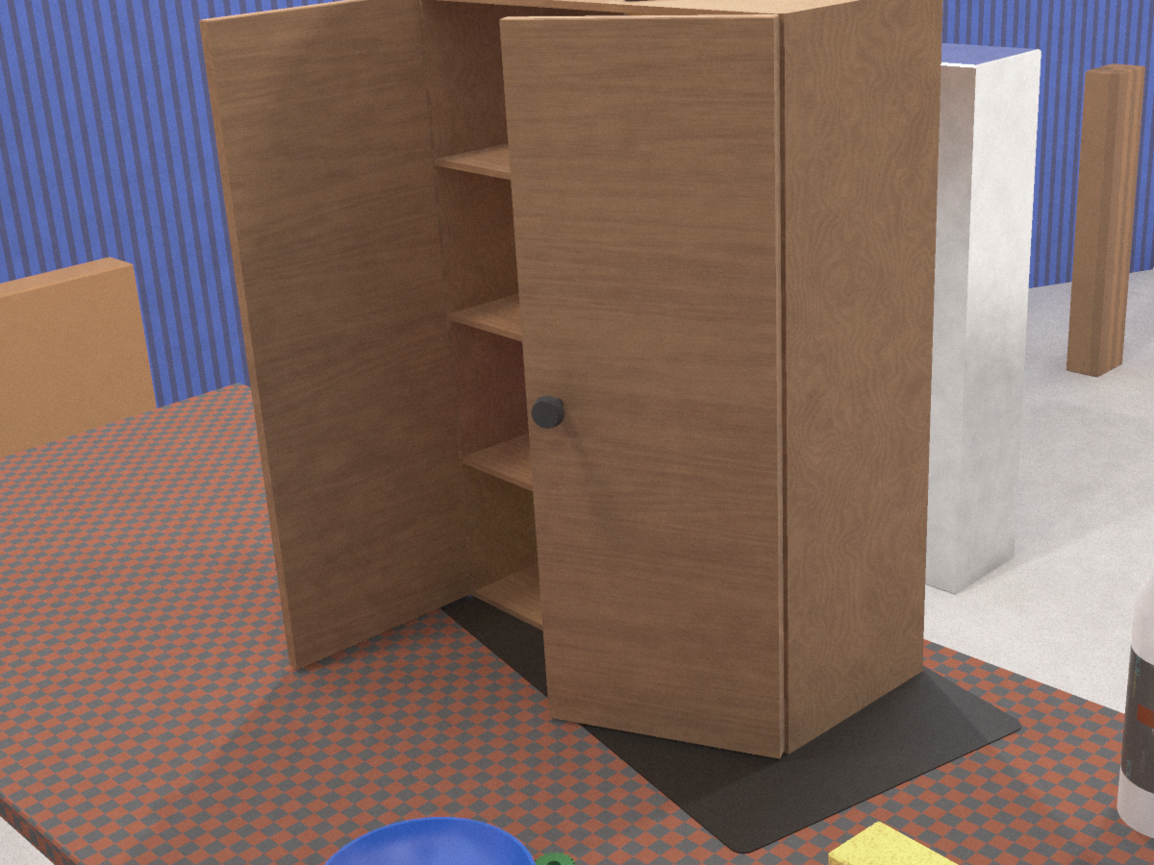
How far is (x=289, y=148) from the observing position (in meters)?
1.372

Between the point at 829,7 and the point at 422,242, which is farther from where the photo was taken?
the point at 422,242

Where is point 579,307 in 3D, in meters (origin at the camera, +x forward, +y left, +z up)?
(1.246, -0.002, 0.101)

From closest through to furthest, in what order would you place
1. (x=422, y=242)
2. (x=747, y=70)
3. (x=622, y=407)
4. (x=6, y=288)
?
(x=747, y=70), (x=622, y=407), (x=422, y=242), (x=6, y=288)

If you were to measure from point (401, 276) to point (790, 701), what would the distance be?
21.38 inches

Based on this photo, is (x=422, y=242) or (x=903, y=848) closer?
(x=903, y=848)

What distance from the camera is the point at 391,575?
156.8cm

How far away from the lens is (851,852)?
1.146 metres

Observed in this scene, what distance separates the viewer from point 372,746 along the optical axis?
1390 mm

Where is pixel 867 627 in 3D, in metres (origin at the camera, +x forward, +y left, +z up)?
(1.375, -0.259, -0.173)

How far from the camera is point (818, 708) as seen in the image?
4.441 feet

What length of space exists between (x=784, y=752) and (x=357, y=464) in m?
0.493

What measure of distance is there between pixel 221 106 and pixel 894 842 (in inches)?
32.00

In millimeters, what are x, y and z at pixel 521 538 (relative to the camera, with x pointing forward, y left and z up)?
(1674, 60, -115)

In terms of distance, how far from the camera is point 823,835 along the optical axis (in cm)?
123.2

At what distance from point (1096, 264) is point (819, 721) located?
345.0 centimetres

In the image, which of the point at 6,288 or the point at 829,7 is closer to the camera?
the point at 829,7

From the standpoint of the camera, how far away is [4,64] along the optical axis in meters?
4.206

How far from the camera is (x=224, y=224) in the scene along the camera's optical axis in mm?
4529

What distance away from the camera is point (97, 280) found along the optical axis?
10.717 feet

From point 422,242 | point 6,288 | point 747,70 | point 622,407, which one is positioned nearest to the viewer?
point 747,70

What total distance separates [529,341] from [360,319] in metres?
0.255

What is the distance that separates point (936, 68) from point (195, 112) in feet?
11.462
